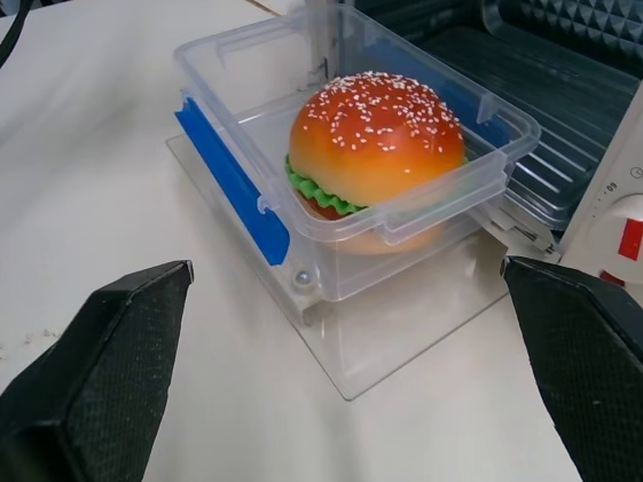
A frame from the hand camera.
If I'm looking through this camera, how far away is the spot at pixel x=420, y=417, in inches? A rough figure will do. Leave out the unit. 9
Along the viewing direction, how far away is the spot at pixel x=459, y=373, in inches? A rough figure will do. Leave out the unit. 9
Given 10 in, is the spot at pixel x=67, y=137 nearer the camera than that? No.
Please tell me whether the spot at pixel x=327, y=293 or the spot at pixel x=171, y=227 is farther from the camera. spot at pixel x=171, y=227
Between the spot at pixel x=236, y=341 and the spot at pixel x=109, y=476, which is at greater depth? spot at pixel x=236, y=341
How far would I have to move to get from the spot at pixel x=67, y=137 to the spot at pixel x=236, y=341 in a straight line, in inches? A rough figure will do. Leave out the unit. 10
